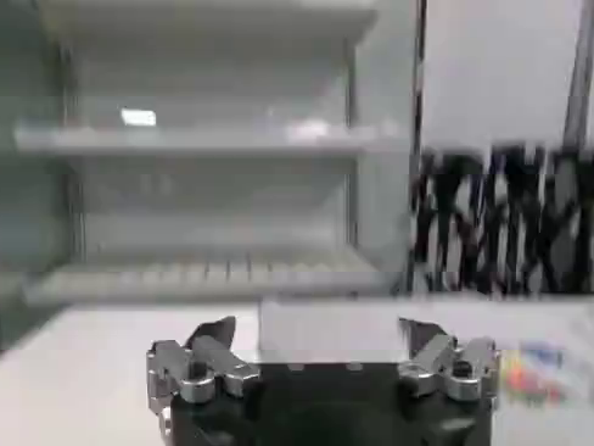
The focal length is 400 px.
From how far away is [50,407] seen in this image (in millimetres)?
411

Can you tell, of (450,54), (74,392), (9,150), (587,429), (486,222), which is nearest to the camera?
(587,429)

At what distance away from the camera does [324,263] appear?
1.188m

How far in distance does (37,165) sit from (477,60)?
5.451 ft

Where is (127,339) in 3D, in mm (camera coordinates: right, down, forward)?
(-242, 166, 566)

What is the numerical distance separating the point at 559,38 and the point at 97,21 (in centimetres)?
180.2

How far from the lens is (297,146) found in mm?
1046

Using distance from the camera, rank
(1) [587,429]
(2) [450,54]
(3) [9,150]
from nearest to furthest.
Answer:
(1) [587,429], (3) [9,150], (2) [450,54]

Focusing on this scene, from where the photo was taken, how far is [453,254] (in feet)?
3.946

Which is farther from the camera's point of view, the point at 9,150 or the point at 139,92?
the point at 139,92

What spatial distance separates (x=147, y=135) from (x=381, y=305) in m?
0.670

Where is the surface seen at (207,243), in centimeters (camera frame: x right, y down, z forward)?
(-30.7, 6.9, 137.7)

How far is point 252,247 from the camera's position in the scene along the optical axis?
1.334 meters

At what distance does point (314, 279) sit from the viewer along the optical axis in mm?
1044

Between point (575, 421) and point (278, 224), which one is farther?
point (278, 224)

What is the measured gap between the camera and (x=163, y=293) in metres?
0.986

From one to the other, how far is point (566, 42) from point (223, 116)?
151.7 cm

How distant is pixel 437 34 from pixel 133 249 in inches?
56.28

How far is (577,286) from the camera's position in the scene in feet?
4.434

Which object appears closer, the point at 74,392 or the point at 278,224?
the point at 74,392

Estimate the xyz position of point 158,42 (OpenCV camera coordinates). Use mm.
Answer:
(-445, -581, 1289)

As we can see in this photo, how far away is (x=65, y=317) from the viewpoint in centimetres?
62.9

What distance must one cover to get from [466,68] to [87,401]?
1.767 m
